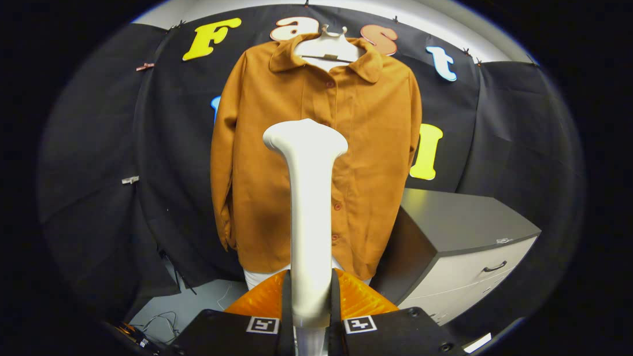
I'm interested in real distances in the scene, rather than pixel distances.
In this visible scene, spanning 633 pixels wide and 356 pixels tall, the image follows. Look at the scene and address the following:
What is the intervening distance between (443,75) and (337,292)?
1145mm

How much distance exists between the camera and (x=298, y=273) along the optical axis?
0.110m

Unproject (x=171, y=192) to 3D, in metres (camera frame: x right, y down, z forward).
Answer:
(-0.743, 0.067, 0.760)

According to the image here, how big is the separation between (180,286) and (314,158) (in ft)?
5.738

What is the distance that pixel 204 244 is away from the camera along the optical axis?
0.911 meters

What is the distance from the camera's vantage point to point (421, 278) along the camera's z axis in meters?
0.247

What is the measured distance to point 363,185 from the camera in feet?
1.243

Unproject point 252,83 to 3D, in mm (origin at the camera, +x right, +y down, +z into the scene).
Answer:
(-129, -224, 326)

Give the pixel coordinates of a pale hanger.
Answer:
(325,49)

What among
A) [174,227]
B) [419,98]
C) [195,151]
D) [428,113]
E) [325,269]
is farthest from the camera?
[174,227]

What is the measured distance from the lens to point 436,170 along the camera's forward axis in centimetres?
87.7

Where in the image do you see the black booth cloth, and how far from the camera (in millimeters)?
[170, 148], 690 millimeters

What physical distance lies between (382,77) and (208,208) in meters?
0.922

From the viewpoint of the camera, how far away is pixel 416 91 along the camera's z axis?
35.3 centimetres

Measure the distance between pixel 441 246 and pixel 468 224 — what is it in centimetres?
15.6

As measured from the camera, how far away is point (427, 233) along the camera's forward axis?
277mm

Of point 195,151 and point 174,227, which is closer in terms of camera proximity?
point 195,151

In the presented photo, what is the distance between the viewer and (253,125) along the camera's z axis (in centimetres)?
34.5

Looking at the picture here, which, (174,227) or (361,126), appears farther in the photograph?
(174,227)
